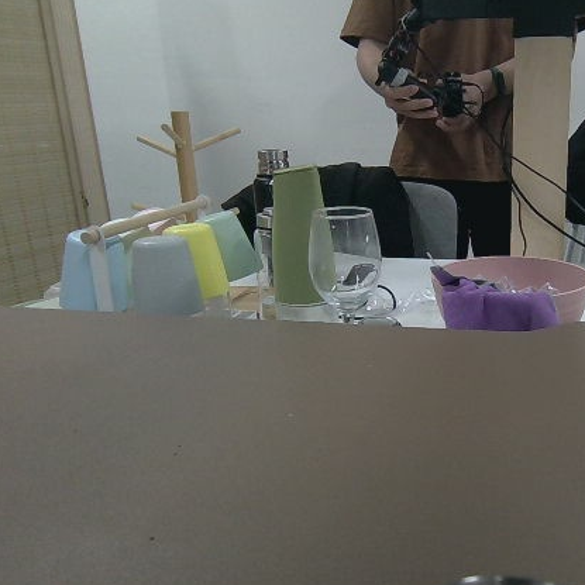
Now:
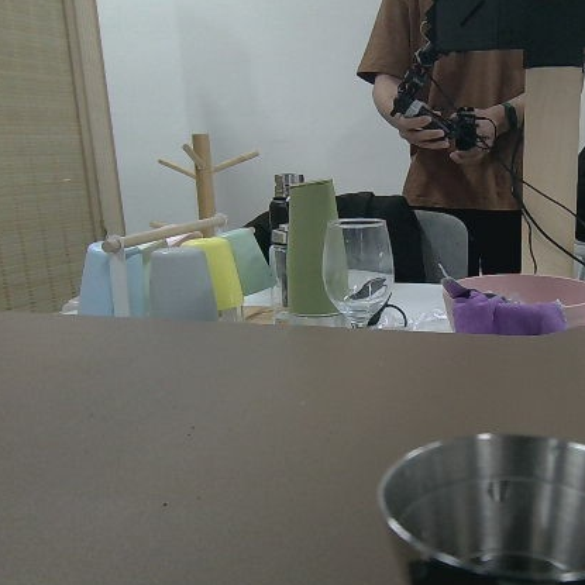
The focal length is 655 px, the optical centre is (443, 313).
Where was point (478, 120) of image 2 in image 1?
[465, 86]
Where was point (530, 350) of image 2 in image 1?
[521, 349]
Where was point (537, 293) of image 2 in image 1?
[527, 277]
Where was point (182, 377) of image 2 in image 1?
[167, 384]
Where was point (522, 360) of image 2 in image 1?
[512, 361]
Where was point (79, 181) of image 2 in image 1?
[57, 151]
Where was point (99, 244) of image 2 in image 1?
[78, 233]
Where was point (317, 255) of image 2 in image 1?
[303, 245]
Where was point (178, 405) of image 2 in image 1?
[163, 418]
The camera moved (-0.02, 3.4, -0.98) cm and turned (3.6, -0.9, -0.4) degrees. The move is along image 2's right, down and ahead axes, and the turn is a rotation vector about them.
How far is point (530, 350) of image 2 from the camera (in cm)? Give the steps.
In image 1: (521, 349)
Lens distortion: small
Corrected for the turn = (521, 349) rotated by (-3.6, 0.9, 0.4) degrees = (532, 391)
Disparity in y = 391 - 350 = 41 px
Pixels from centre = 391 - 313 = 78 px
Depth = (focal length * move down - pixels from centre * move ahead) / disparity = (655 * 3.4 - 78 * (-0.98)) / 41 = (2227 - (-76.44)) / 41 = 2303.44 / 41 = 56.2 cm
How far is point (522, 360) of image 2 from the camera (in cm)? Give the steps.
In image 1: (512, 361)
Lens distortion: small
Corrected for the turn = (512, 361) rotated by (-3.6, 0.9, 0.4) degrees = (522, 403)
Disparity in y = 403 - 360 = 43 px
Pixels from centre = 403 - 313 = 90 px
Depth = (focal length * move down - pixels from centre * move ahead) / disparity = (655 * 3.4 - 90 * (-0.98)) / 43 = (2227 - (-88.2)) / 43 = 2315.2 / 43 = 53.8 cm
